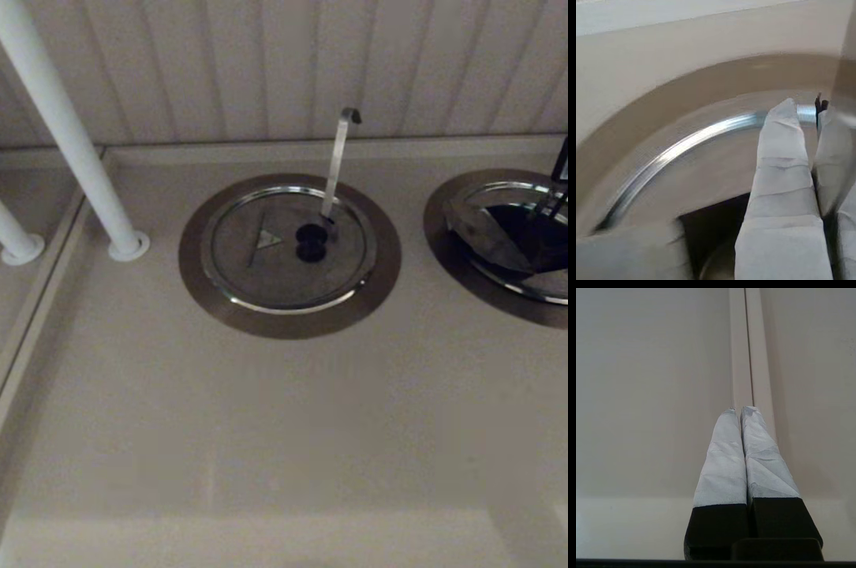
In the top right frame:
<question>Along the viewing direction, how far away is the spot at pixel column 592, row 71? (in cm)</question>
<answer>28.4</answer>
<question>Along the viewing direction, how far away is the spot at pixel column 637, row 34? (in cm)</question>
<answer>29.2</answer>
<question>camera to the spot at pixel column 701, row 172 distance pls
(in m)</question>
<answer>0.236</answer>
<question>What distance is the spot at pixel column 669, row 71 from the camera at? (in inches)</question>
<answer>10.8</answer>
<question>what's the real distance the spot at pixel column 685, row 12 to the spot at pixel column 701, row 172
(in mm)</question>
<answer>119</answer>
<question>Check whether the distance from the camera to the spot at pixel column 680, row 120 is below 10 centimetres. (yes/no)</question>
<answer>no</answer>
